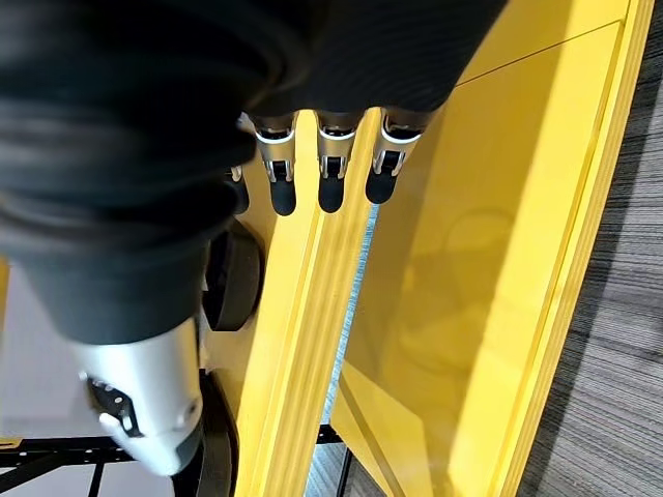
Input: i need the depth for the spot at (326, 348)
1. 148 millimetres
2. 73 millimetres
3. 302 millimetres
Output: 3. 302 millimetres
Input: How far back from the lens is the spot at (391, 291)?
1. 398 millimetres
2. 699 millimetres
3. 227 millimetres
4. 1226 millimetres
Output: 2. 699 millimetres
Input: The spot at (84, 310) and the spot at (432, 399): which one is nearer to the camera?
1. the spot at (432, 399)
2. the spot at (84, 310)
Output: 2. the spot at (84, 310)
